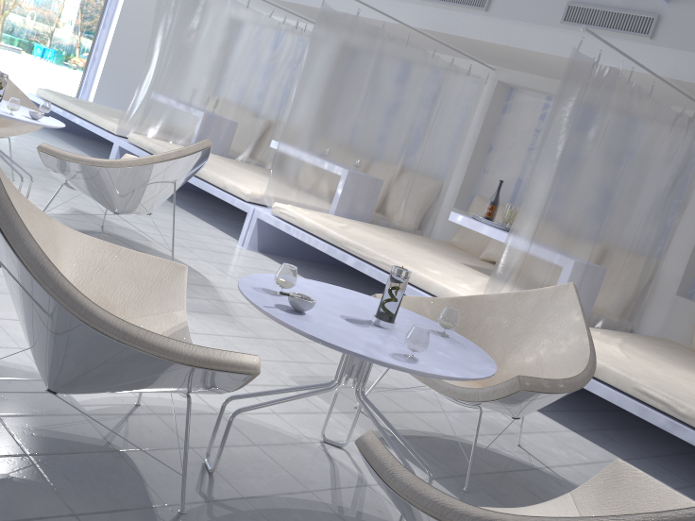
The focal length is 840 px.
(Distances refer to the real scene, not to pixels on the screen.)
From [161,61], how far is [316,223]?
9.54ft

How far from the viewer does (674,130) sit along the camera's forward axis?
5254mm

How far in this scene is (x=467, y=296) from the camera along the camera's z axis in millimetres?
3669

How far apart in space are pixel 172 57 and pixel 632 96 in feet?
14.7

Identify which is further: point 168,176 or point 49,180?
point 49,180

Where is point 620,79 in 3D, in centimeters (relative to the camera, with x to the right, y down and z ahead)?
(157, -104, 468)

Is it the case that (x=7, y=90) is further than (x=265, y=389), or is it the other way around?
(x=7, y=90)

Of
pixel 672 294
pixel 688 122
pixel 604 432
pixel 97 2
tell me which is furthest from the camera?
pixel 97 2

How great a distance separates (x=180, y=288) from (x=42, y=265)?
2.76 ft

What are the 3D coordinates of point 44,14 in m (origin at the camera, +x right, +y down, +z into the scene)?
(-4.05, -3.30, 11.36)

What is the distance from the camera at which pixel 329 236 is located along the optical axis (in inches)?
218

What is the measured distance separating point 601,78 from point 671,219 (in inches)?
61.1

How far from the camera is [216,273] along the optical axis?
5.05 meters

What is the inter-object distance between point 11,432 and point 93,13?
10.5 meters

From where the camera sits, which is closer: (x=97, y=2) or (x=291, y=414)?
(x=291, y=414)

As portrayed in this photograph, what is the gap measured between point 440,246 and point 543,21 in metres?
1.95

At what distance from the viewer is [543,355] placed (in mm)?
3371

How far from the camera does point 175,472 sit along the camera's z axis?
95.4 inches

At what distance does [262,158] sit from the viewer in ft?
28.8

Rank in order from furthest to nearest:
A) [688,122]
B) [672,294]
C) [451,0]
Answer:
1. [451,0]
2. [672,294]
3. [688,122]

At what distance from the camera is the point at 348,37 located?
6.13 metres

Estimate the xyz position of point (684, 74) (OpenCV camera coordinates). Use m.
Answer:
(2.05, -1.13, 4.94)

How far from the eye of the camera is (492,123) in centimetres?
735
